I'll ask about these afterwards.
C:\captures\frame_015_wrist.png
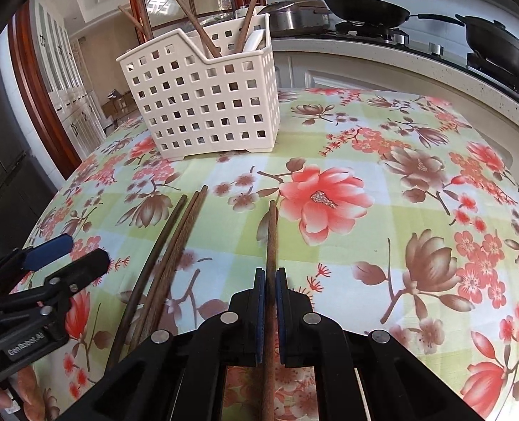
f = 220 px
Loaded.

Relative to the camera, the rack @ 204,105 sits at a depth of 195 millimetres.
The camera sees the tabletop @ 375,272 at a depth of 122 millimetres.
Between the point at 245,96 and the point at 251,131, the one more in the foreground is the point at 245,96.
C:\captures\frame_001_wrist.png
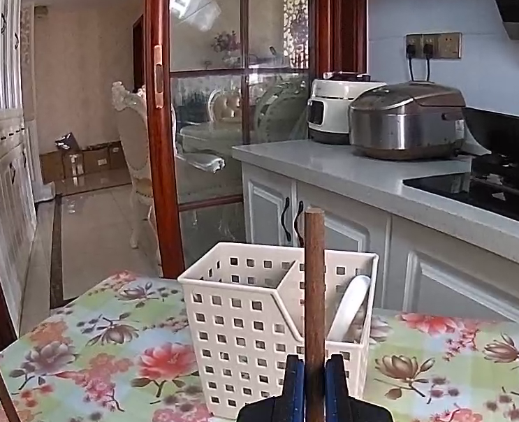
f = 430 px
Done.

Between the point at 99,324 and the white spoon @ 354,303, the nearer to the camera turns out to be the white spoon @ 354,303.
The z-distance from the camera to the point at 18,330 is 1874 millimetres.
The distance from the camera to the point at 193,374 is 448 millimetres.
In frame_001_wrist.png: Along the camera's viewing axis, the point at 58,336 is 532 millimetres out.
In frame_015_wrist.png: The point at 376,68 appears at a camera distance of 382 millimetres.
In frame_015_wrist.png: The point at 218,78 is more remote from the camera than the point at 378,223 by 25 millimetres.
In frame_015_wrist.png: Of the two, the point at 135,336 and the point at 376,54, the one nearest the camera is the point at 135,336.
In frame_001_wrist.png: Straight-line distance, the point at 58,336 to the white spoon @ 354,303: 413 millimetres.
